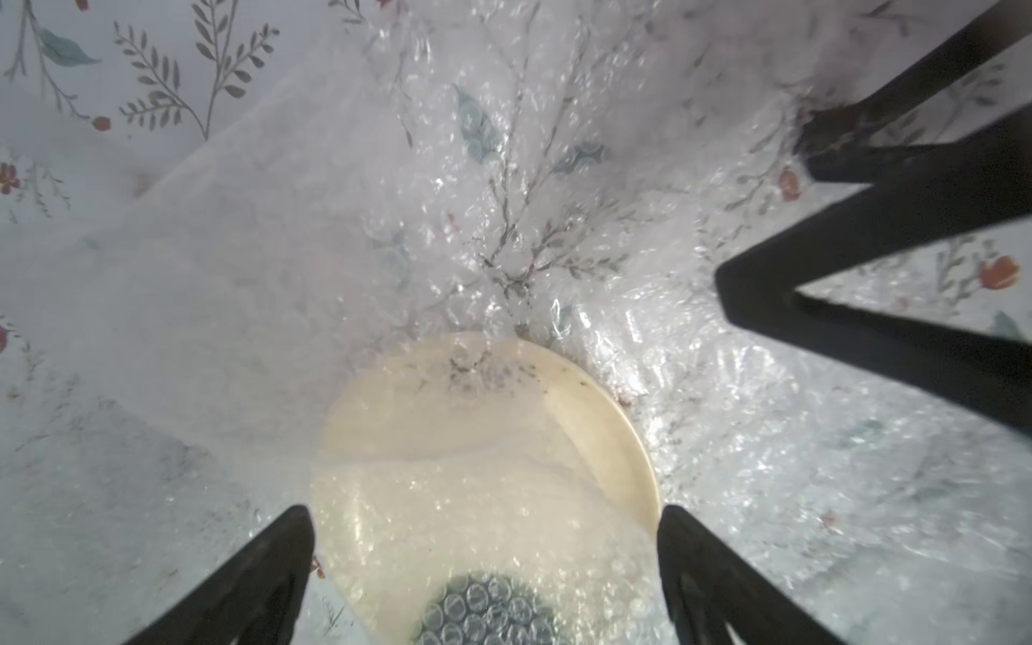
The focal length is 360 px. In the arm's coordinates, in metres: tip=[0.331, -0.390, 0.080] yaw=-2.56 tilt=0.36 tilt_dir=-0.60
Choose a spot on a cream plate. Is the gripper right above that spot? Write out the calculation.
Cream plate: at (492, 424)
Where the gripper would land: (513, 417)
Gap right in the image ≈ -0.010 m
Gap up in the image ≈ -0.004 m
Image right, in the arm's axes = (cos(yaw), sin(yaw)) = (cos(-2.56), sin(-2.56)) = (-0.836, -0.549)
Image up, in the arm's axes = (-sin(yaw), cos(yaw)) = (0.549, -0.836)
Move = gap right × image right + gap up × image up = -0.010 × (-0.836, -0.549) + (-0.004) × (0.549, -0.836) = (0.006, 0.009) m
Goal = tip + move = (0.331, -0.390) + (0.006, 0.009) = (0.337, -0.381) m
Length of the move = √(0.006² + 0.009²) = 0.011 m
Lined up (within 0.02 m)? 0.011 < 0.02, so yes
